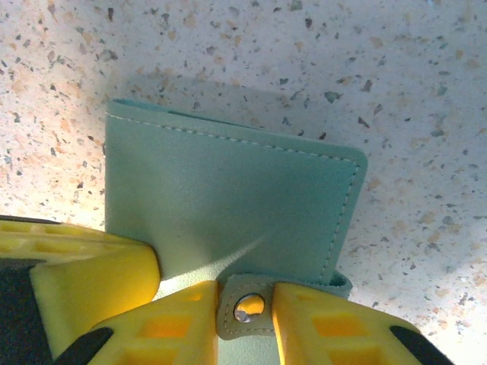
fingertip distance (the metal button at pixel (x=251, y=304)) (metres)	0.006
